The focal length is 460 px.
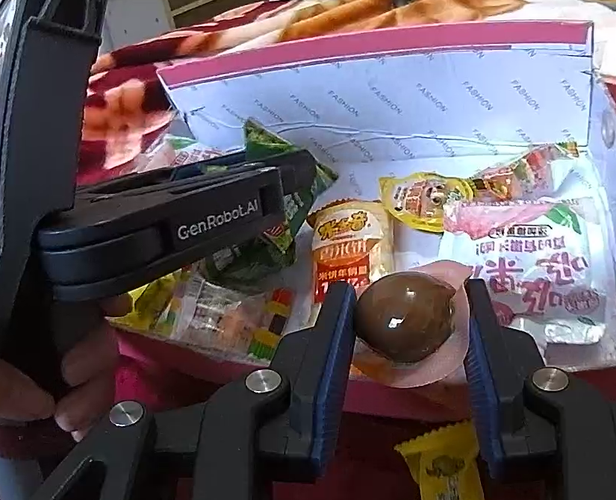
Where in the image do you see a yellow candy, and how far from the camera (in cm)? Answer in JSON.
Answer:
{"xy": [446, 484], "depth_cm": 14.3}

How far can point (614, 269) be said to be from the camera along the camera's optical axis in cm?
14.9

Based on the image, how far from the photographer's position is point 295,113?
283 millimetres

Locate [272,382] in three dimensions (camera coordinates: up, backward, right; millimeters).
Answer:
(-25, -84, -7)

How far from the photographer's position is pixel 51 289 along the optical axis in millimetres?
109

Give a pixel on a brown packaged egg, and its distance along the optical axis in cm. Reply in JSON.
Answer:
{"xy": [407, 318], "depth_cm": 11.0}

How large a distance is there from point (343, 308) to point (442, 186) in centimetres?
13.5

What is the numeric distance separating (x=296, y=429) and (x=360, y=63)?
210mm

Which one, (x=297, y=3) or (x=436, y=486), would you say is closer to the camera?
(x=436, y=486)

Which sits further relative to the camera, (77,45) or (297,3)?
(297,3)

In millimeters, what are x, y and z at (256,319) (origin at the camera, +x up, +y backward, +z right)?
(-33, -216, -25)

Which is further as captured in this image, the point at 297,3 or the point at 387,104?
the point at 297,3

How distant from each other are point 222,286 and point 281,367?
0.134 meters

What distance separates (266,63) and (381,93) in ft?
0.238

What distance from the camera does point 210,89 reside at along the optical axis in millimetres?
289

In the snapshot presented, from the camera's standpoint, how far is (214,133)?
0.321 m

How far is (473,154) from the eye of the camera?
257 mm

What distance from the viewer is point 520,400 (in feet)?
0.230

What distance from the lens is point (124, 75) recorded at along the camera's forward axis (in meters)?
0.499
